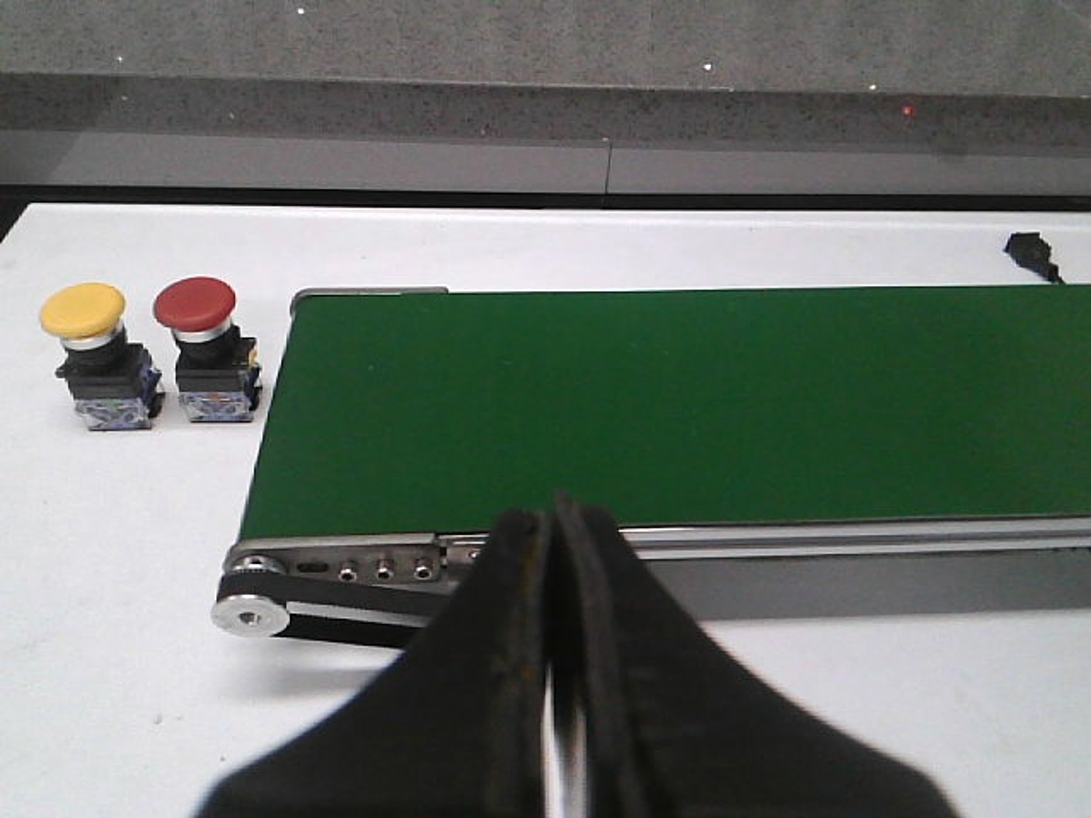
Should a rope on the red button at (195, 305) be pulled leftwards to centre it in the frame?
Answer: No.
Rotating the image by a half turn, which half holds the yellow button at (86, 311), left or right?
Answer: Right.
